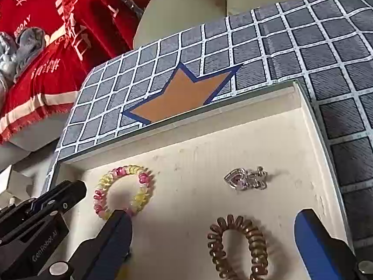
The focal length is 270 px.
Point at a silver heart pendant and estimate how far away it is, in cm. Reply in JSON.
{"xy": [246, 179], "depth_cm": 21.4}
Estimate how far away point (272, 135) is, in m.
0.230
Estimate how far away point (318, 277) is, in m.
0.085
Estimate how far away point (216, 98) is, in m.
0.287
